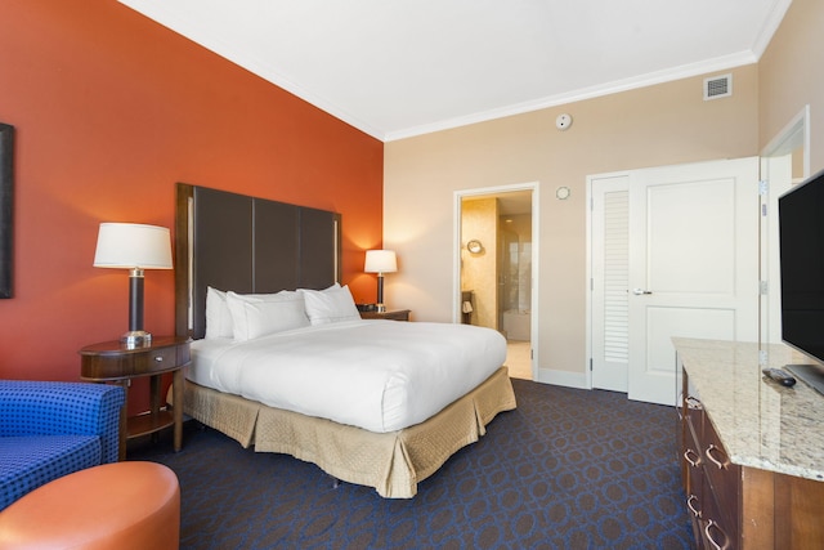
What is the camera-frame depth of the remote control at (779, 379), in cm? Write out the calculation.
Edges: (764, 368), (795, 384)
True size parallel to the image plane ≈ 12.2 cm
Size in pixels = sqrt((795 - 764)^2 + (384 - 368)^2) = 35 px
Focal length ≈ 380 px
Depth = focal length * true size / size in pixels = 380 * 12.2 / 35 = 132.5 cm
